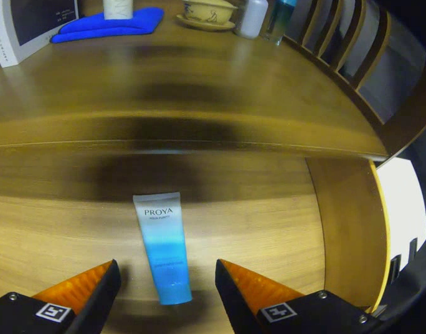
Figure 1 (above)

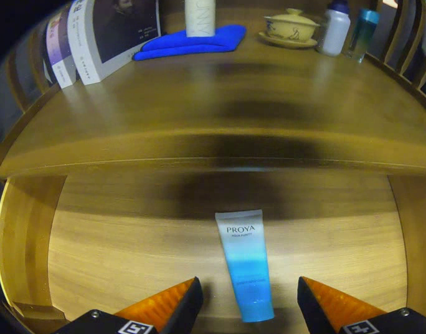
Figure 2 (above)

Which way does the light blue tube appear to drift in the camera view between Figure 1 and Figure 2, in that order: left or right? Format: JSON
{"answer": "right"}
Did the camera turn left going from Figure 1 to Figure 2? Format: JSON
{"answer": "yes"}
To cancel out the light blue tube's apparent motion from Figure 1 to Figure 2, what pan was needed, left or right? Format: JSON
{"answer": "right"}
